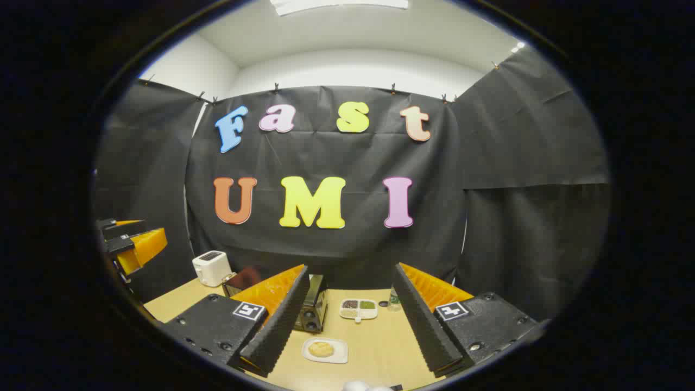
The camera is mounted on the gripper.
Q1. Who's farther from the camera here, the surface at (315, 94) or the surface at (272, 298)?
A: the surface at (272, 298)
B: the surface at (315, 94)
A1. B

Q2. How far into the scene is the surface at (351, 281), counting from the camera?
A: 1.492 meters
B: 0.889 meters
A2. B

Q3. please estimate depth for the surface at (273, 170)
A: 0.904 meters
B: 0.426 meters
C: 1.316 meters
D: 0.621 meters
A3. A

